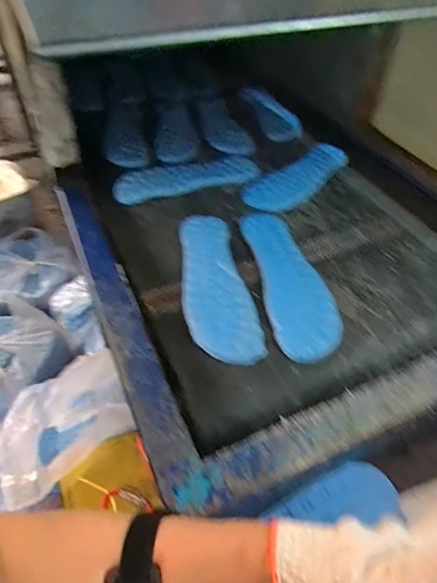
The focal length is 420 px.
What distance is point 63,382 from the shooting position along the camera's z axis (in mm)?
878

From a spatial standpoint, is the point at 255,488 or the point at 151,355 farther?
the point at 151,355

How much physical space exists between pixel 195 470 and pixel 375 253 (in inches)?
15.36

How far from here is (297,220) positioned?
640 millimetres

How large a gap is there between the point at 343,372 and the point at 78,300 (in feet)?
2.818

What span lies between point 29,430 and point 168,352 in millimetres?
474

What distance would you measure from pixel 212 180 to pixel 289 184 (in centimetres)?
13.1

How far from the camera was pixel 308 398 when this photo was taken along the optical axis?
1.476ft

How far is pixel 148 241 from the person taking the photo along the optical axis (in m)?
0.575

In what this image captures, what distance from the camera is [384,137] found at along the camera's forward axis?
2.703ft

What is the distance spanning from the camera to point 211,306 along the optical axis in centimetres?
50.4

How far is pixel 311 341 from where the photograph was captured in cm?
47.8

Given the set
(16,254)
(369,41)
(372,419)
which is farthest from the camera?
(16,254)

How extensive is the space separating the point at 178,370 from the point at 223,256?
0.596 ft

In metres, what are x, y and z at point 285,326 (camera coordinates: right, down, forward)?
(0.079, 0.041, 0.490)

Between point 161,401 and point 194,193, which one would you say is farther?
point 194,193

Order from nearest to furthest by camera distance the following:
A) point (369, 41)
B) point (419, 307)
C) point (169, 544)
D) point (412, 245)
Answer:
point (169, 544) < point (419, 307) < point (412, 245) < point (369, 41)

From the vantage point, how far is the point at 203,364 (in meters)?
0.459

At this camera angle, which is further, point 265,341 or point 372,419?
point 265,341

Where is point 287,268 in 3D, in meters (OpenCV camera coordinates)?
(0.092, -0.030, 0.562)

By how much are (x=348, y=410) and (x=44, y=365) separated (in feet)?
2.716

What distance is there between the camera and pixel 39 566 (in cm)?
27.5

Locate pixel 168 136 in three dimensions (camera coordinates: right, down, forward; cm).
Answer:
(-9.3, -28.8, 77.9)
